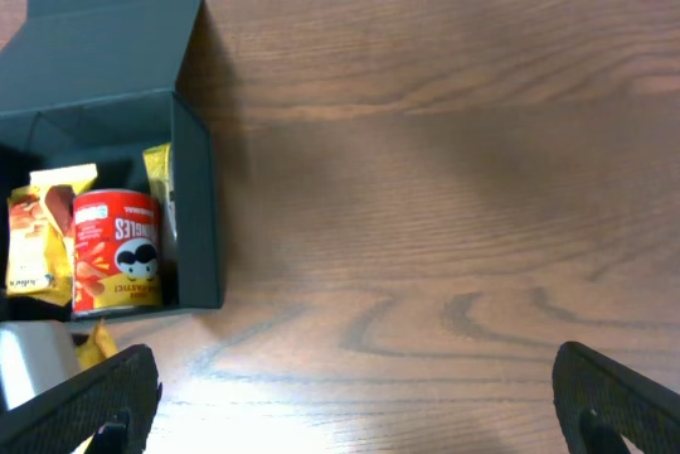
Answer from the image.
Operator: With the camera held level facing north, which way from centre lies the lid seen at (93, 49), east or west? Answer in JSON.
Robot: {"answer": "west"}
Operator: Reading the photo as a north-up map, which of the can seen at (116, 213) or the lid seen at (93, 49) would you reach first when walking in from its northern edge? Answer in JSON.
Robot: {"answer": "the lid"}
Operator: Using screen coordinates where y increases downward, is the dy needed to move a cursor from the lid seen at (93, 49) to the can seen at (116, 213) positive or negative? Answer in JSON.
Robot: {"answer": "positive"}
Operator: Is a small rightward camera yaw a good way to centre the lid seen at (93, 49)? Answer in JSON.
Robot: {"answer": "no"}
